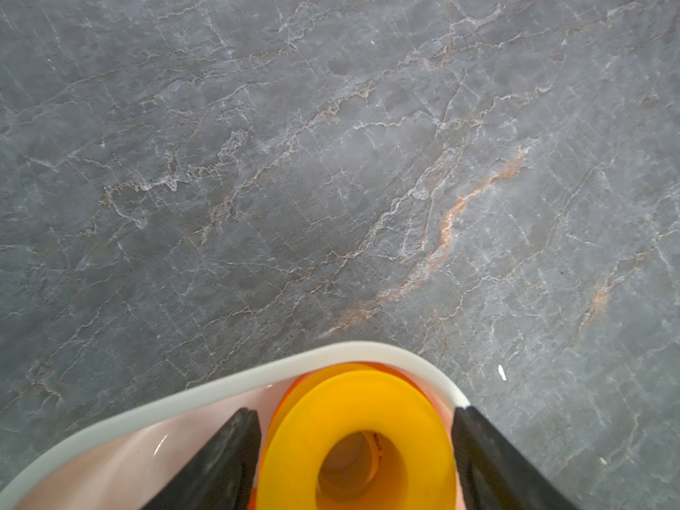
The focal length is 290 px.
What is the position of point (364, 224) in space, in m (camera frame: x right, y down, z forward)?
(0.015, -0.017, 0.171)

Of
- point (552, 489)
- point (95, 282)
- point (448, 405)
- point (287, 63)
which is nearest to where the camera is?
point (552, 489)

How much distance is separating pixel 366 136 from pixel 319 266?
0.082 metres

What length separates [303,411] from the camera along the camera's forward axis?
0.085 metres

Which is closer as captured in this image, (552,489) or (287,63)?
(552,489)

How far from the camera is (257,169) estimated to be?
169mm

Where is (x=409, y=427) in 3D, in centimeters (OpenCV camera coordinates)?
(2.2, 5.2, 8.9)

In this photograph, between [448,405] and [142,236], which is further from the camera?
[142,236]

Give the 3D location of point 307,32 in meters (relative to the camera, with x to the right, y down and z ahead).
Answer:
(-0.020, -0.133, 0.184)

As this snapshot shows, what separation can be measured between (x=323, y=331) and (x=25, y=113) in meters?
0.193

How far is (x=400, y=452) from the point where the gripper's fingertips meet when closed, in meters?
0.017

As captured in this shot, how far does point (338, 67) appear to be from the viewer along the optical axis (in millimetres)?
183

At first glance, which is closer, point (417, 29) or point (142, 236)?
point (142, 236)

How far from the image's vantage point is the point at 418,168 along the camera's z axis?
0.180m

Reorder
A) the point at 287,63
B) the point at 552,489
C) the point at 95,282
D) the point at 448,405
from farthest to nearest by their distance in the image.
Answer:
the point at 287,63, the point at 95,282, the point at 448,405, the point at 552,489

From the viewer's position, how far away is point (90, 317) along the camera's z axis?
151 mm

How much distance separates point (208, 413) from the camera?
144mm

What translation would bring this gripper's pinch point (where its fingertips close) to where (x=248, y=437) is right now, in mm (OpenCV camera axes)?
(-33, 2, -5)

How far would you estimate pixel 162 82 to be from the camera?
0.171 m

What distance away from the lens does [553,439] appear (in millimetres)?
165

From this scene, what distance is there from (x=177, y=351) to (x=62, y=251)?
7.6 cm

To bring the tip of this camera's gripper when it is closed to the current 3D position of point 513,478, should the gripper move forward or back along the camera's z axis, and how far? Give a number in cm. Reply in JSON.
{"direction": "back", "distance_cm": 3.4}

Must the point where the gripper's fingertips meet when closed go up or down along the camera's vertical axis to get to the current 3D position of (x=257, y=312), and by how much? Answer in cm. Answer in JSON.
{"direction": "up", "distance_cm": 2.2}

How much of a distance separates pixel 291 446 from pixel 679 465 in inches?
10.23

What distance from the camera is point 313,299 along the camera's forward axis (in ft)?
0.532

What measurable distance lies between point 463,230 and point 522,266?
0.148ft

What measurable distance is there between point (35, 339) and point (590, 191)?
0.337 metres
